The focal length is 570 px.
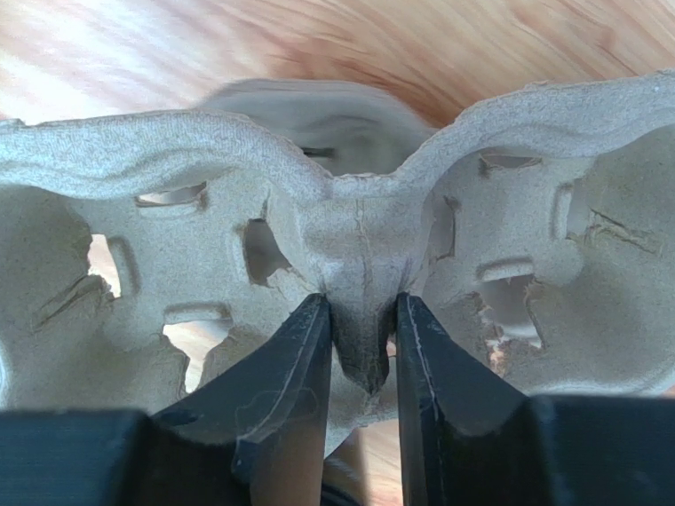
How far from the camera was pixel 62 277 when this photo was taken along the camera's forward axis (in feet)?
0.529

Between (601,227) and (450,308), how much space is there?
54 millimetres

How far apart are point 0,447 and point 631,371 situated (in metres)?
0.177

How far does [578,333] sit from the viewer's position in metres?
0.181

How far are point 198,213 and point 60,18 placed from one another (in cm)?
14.0

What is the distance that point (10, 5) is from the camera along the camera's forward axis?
0.811 feet

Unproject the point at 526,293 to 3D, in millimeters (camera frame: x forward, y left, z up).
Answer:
(192, -64, -14)

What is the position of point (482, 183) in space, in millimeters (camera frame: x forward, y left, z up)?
(172, -44, 21)

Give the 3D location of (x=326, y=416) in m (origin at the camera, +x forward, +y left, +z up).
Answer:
(0.136, 0.002, -0.038)

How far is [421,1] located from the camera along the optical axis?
0.239 meters

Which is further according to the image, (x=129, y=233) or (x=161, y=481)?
(x=129, y=233)

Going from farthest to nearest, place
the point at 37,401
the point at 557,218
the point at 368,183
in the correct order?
1. the point at 557,218
2. the point at 37,401
3. the point at 368,183

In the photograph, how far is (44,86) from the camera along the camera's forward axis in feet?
0.856

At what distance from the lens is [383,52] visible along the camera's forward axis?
0.248 m

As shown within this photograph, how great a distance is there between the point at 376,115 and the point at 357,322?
0.321 ft

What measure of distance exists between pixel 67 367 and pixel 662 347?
0.565 ft

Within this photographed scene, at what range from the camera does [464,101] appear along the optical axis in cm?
25.5

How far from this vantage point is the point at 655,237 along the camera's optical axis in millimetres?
160

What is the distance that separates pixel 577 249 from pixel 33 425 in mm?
181

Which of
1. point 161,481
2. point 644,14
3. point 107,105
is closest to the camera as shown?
point 161,481

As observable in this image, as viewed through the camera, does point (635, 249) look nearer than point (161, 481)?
No

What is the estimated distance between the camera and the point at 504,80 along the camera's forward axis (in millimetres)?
250

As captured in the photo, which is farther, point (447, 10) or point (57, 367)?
point (447, 10)
